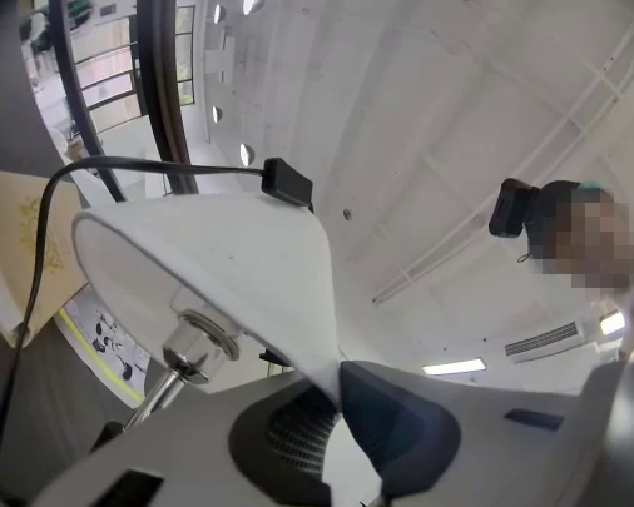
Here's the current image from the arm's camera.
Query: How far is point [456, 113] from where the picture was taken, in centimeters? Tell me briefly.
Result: In this image, the depth of point [456, 113] is roughly 163.9 cm.
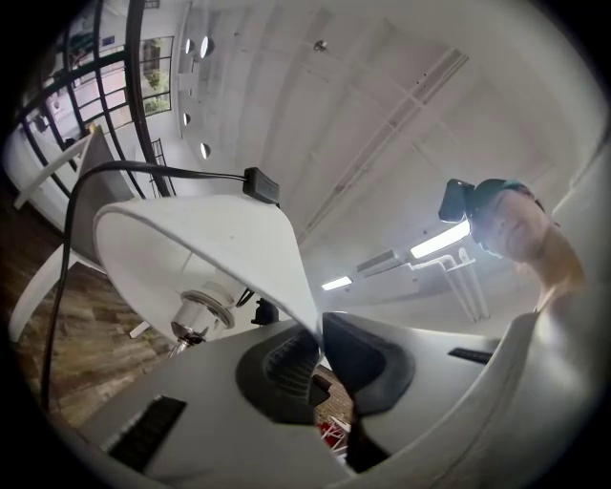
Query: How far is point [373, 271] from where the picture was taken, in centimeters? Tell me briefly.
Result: In this image, the depth of point [373, 271] is roughly 232.0 cm.
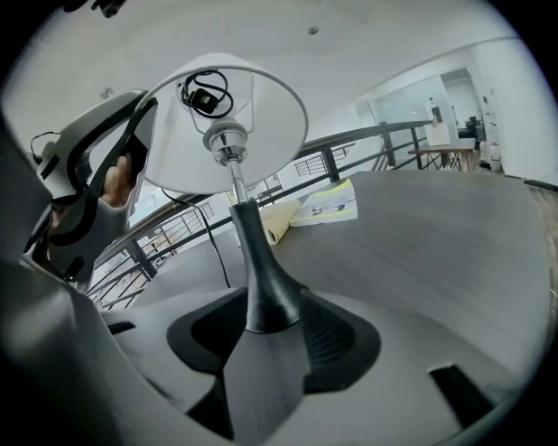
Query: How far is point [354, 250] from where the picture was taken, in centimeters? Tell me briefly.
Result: In this image, the depth of point [354, 250] is roughly 22.3 cm.
